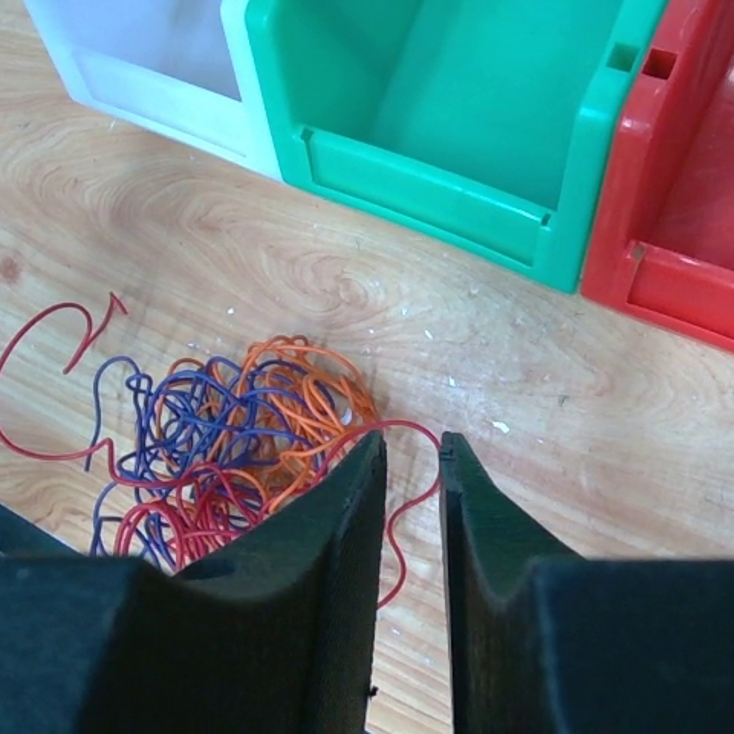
Does the part of the white bin at pixel (139, 38) fall inside the right half of the frame?
Answer: no
In a left-right mirrored copy of this photo, which side shows the white bin at pixel (139, 38), right or left?
Answer: right
